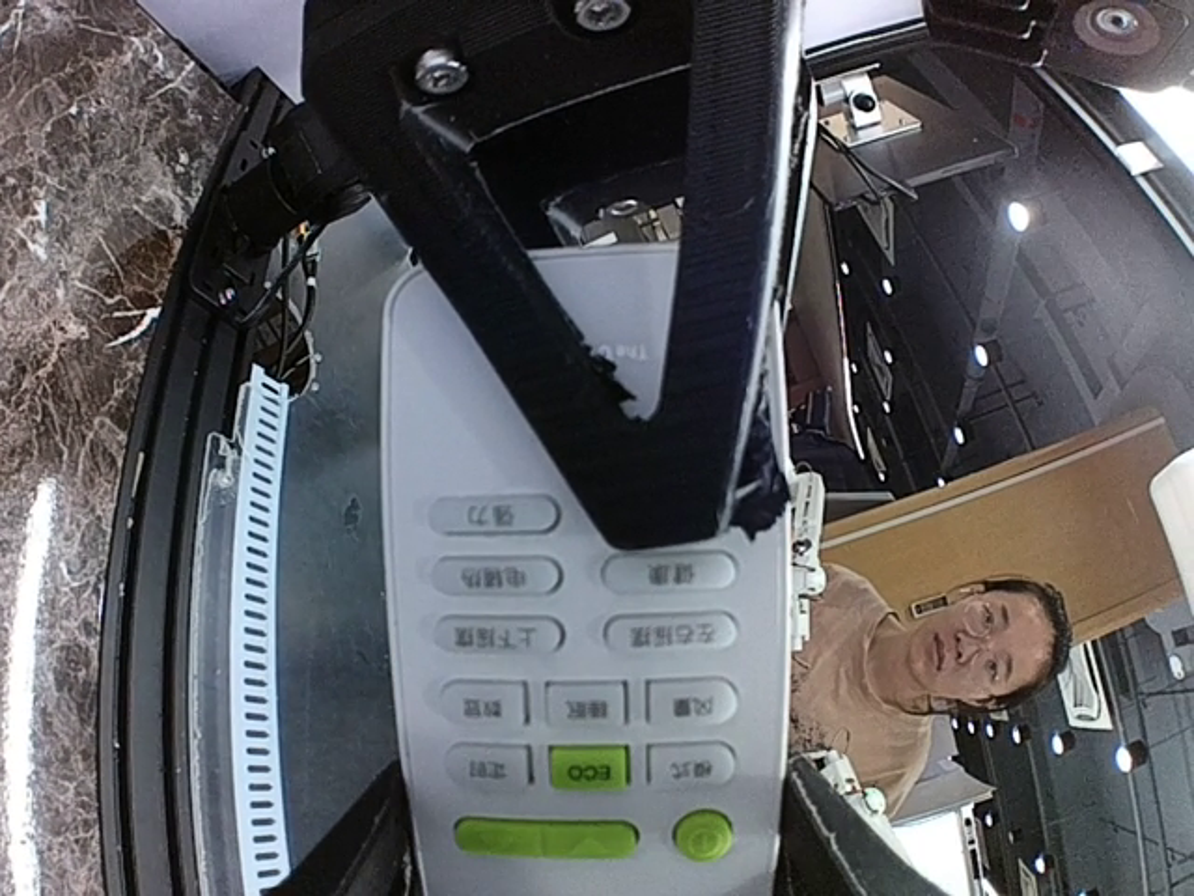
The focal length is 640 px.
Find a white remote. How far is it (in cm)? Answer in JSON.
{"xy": [590, 691], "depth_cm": 7.9}
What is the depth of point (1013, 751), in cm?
352.1
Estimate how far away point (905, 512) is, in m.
2.002
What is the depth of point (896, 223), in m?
4.185
